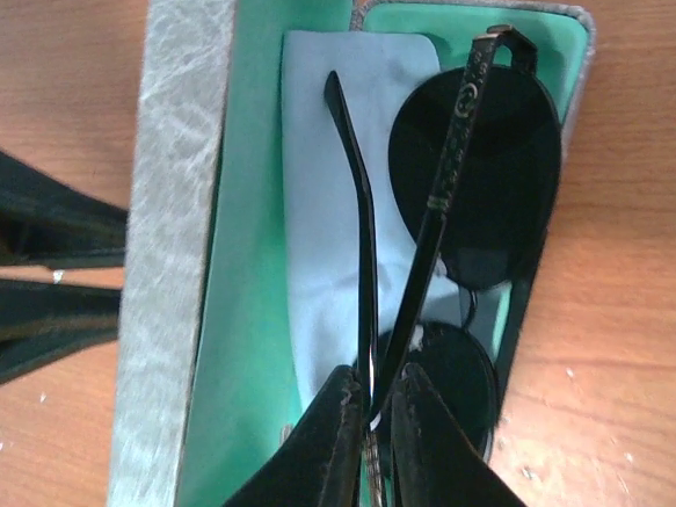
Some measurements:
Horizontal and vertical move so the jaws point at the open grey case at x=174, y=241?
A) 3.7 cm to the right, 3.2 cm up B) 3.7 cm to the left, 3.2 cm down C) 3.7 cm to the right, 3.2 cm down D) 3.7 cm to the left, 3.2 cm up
D
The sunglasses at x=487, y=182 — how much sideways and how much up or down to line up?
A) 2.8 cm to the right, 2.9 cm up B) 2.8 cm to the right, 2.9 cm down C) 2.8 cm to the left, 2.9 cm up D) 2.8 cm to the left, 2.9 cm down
A
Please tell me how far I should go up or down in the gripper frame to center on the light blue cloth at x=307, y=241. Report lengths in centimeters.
0.9 cm up
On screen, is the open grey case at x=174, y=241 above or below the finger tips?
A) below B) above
B
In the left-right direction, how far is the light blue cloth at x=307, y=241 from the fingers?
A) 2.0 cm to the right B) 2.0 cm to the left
B
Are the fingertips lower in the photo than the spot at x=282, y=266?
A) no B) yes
B
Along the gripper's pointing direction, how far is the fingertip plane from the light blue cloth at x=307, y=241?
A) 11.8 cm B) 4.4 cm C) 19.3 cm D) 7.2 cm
B
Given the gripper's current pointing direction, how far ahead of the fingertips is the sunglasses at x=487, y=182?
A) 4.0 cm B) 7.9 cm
A
